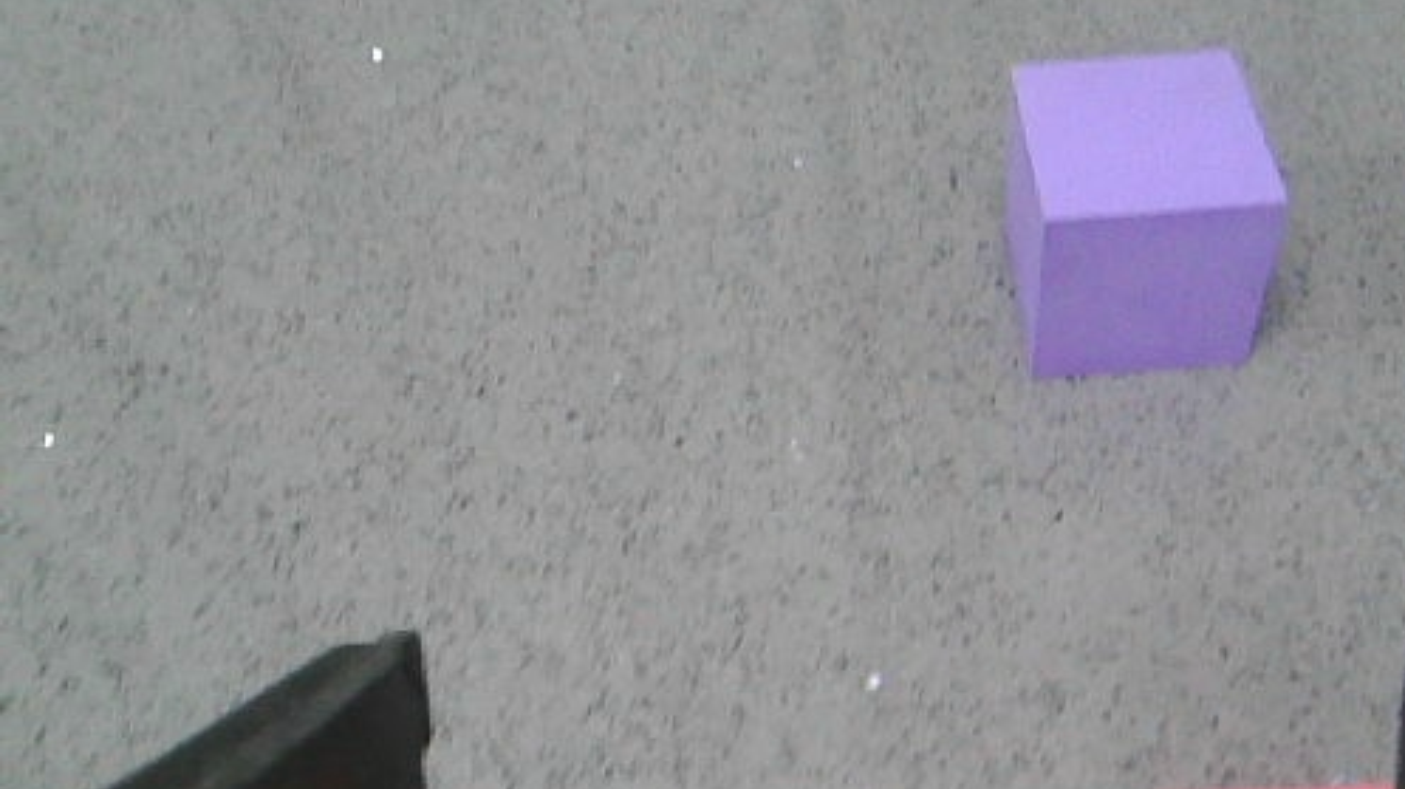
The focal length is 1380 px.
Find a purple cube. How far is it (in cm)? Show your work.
Pixel: (1146, 199)
Edges: (1133, 58), (1158, 368)
Apparent size = sqrt((1158 - 1133)^2 + (368 - 58)^2) = 311 px
Actual size: about 8.4 cm
Depth = focal length * actual size / apparent size = 1380 * 8.4 / 311 = 37.3 cm
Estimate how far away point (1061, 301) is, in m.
0.36
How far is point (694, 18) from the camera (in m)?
0.49
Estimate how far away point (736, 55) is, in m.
0.48
